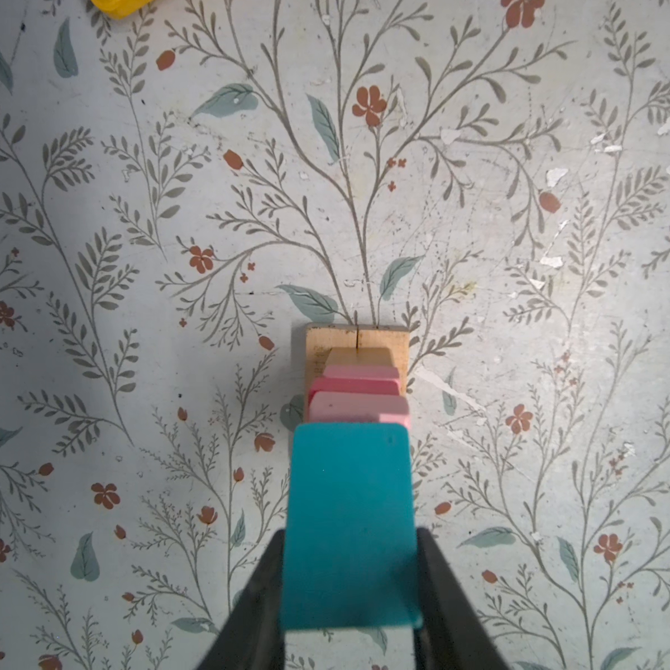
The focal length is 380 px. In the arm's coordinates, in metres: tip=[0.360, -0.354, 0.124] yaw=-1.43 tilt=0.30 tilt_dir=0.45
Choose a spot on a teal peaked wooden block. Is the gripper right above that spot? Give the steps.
Teal peaked wooden block: at (350, 522)
Where the gripper would land: (347, 553)
Gap right in the picture ≈ 0.002 m
Gap up in the picture ≈ 0.013 m
Picture right, in the arm's axes = (cos(yaw), sin(yaw)) = (cos(-1.43), sin(-1.43)) = (0.140, -0.990)
Picture up, in the arm's axes = (-sin(yaw), cos(yaw)) = (0.990, 0.140)
Move = gap right · picture right + gap up · picture up = 0.002 · (0.140, -0.990) + 0.013 · (0.990, 0.140) = (0.013, 0.000) m
Goal = tip + move = (0.360, -0.354) + (0.013, 0.000) = (0.373, -0.354) m
Distance to move = √(0.013² + 0.000²) = 0.013 m
Lined up (within 0.02 m)? 0.013 < 0.02, so yes
